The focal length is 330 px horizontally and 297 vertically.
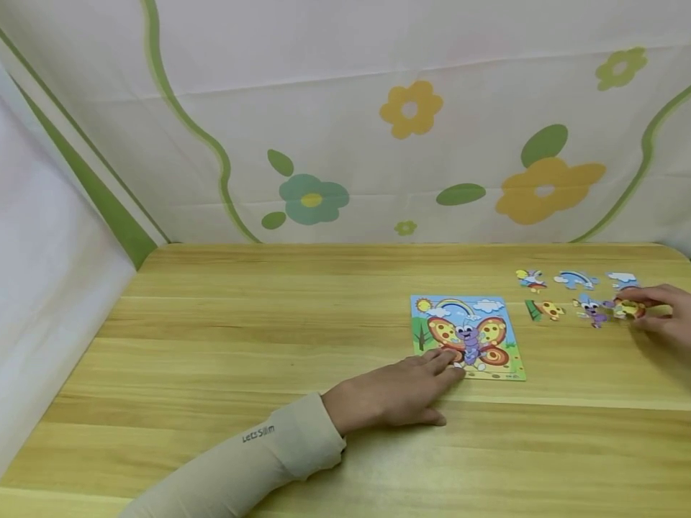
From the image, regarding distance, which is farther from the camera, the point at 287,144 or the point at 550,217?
the point at 550,217

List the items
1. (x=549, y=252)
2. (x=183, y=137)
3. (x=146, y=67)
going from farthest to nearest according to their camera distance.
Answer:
(x=549, y=252)
(x=183, y=137)
(x=146, y=67)

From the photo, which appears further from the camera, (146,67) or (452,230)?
(452,230)

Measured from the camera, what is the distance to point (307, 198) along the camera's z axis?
1.908ft

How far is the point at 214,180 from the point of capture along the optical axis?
56.0 cm

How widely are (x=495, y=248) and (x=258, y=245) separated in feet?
1.531

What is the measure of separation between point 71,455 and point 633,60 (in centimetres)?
86.4

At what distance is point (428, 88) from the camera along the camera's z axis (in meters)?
0.421

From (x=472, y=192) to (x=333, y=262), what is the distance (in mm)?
277

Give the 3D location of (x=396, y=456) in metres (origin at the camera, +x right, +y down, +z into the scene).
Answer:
(0.060, 0.263, 0.400)

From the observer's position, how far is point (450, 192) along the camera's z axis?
0.556 meters

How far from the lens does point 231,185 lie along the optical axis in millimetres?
566

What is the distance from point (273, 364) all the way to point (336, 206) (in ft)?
1.013

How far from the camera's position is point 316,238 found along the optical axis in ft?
2.171

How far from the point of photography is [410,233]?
0.638m

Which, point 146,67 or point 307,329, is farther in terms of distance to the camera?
point 307,329

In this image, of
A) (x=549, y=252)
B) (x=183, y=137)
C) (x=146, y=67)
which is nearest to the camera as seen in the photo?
(x=146, y=67)

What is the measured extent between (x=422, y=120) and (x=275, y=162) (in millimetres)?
228

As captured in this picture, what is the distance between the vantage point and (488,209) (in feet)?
1.907

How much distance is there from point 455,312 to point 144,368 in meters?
0.493

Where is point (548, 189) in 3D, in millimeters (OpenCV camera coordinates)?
(325, -124, 537)

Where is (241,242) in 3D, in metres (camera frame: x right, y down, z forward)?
(-0.215, -0.037, 0.688)

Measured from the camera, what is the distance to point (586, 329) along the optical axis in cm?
50.6
